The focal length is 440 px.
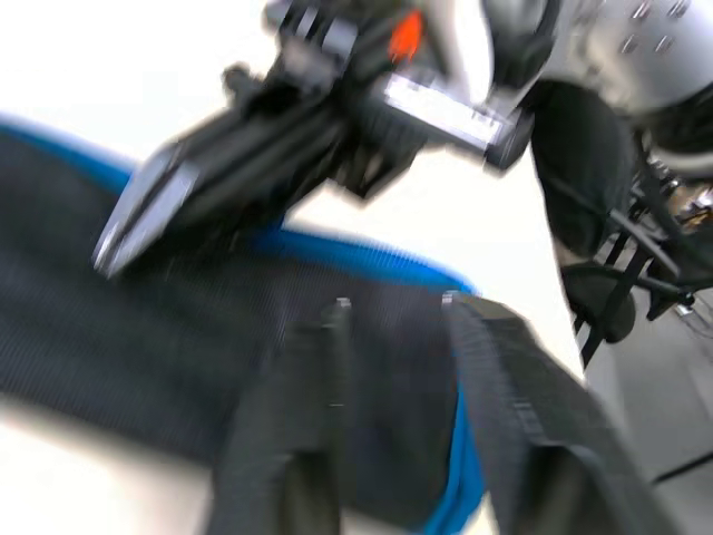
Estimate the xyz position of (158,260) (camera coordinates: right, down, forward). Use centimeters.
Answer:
(-5.3, -0.1, 11.7)

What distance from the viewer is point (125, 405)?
0.320 ft

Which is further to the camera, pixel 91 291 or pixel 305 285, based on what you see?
pixel 305 285

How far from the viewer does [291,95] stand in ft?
0.424

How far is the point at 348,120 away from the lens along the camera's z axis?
128 mm

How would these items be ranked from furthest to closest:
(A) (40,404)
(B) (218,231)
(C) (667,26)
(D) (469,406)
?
(C) (667,26) > (B) (218,231) > (A) (40,404) > (D) (469,406)

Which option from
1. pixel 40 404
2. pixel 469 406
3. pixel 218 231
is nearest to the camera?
pixel 469 406

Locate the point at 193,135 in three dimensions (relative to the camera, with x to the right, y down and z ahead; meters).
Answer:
(-0.045, -0.035, 0.121)

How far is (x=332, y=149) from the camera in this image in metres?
0.131

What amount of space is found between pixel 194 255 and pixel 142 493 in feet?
0.199

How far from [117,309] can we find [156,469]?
4.0 cm

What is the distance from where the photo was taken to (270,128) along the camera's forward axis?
12.6cm

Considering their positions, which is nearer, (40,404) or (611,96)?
(40,404)

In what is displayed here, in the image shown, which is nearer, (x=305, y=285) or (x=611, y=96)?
(x=305, y=285)

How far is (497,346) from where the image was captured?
0.236 ft

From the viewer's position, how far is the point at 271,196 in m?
0.125

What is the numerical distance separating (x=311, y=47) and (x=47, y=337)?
0.098m

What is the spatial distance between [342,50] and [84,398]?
0.105 metres

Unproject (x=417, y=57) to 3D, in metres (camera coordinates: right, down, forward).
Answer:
(0.019, -0.065, 0.137)

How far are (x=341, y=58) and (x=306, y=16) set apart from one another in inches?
0.60

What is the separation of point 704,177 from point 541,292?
0.357 ft

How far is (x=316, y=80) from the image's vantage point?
0.406 feet

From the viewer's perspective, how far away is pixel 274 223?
136 mm
